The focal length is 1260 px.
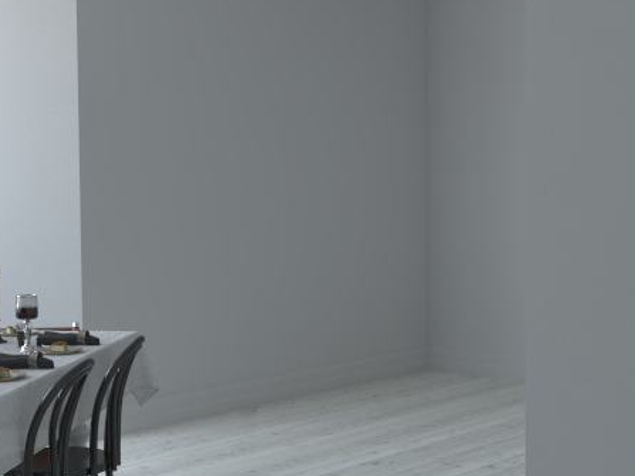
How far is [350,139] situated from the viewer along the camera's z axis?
29.3ft

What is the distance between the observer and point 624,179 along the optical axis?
4.96 feet

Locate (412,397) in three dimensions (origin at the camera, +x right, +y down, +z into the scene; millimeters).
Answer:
(641, 1074, 8518)

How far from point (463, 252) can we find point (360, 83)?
1.53 m

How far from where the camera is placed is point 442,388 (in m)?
8.85

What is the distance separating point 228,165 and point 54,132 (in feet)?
4.34

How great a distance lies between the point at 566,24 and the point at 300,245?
23.0 ft

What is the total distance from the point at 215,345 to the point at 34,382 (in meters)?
3.89

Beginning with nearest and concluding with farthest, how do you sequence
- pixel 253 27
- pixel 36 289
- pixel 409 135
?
pixel 36 289, pixel 253 27, pixel 409 135

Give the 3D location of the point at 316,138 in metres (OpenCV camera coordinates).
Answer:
(-0.01, -0.68, 8.65)

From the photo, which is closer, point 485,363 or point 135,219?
point 135,219

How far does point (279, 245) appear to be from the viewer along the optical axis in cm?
838

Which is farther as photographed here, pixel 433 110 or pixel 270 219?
pixel 433 110

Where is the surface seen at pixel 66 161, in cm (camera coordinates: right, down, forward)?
(-141, -43, 705)

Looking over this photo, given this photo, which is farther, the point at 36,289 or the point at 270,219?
the point at 270,219

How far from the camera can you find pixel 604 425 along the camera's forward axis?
60.7 inches

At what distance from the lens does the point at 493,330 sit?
9346mm

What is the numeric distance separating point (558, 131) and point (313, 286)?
7.12 metres

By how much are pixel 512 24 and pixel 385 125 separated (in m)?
1.16

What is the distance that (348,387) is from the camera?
893 centimetres

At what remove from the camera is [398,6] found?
9.33 metres

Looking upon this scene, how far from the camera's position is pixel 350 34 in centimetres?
890

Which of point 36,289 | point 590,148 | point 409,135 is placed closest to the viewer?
point 590,148
